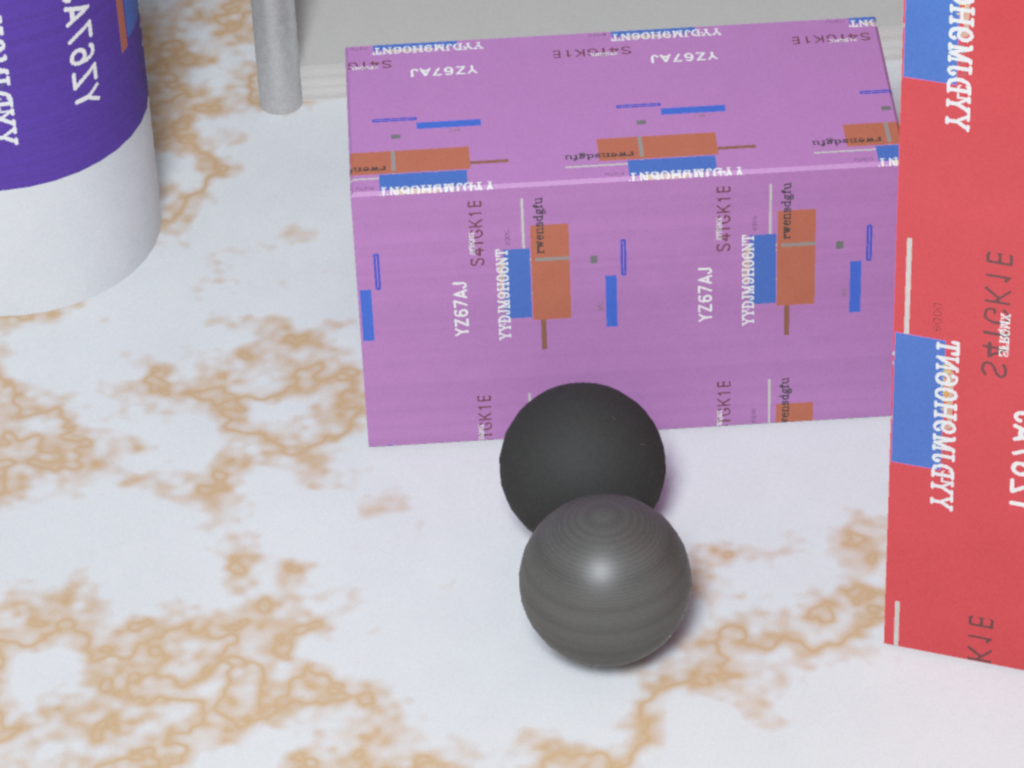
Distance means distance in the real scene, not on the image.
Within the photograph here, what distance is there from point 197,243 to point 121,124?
50 millimetres

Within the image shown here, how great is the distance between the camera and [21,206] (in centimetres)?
103.5

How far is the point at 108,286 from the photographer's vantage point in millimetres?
1063

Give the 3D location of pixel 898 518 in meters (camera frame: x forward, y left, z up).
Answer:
(0.920, -0.088, -0.030)

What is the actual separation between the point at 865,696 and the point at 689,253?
11.8 centimetres

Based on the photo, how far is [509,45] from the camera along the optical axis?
3.302ft

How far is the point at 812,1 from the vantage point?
113.7 cm

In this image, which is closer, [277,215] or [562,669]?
[562,669]

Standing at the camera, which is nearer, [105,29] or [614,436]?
[614,436]

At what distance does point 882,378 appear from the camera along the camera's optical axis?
3.290ft

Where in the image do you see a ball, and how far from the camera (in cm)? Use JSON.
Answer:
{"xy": [579, 451], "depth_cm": 95.0}

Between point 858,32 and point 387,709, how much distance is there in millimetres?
211

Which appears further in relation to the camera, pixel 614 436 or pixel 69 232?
pixel 69 232

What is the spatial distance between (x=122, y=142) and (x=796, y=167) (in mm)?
187

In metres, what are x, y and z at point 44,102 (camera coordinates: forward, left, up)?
(1.018, 0.117, 0.071)

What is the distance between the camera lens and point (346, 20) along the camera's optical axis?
1.138 metres

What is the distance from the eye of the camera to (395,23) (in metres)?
1.136

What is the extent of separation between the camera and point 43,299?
105.4cm
